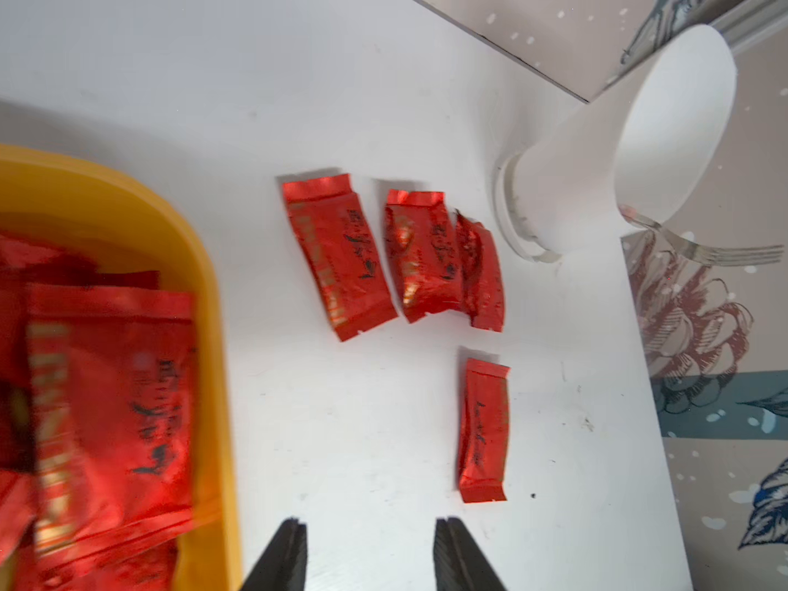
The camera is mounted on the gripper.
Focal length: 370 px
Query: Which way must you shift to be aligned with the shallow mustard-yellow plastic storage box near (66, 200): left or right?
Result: left
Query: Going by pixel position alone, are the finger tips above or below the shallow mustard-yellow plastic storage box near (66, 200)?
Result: below
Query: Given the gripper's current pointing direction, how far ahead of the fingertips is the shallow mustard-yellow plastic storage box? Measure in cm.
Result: 8.6
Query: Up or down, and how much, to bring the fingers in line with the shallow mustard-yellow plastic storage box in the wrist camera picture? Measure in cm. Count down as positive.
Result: -6.3
